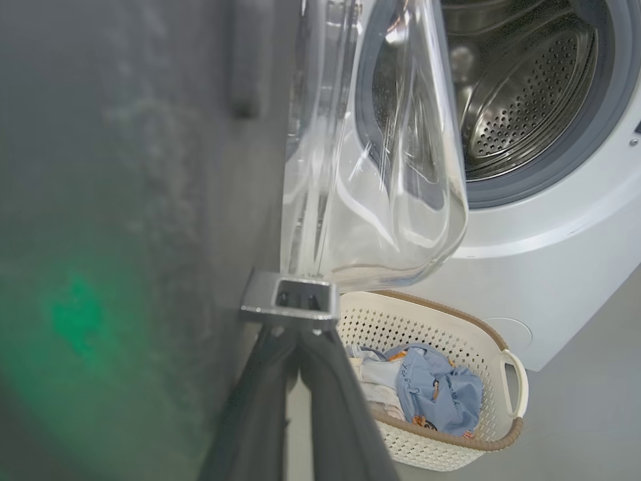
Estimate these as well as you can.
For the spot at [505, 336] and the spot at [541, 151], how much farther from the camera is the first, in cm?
Approximately 14.5 centimeters.
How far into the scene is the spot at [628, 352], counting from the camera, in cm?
Approximately 70.5 centimeters.
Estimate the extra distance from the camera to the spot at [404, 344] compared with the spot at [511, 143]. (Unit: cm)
Approximately 10.3 centimeters.
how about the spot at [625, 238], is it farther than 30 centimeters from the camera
Yes.
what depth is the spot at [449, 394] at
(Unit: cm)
Approximately 46.2 centimeters.
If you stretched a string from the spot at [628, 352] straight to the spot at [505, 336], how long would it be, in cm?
Approximately 36.5 centimeters.
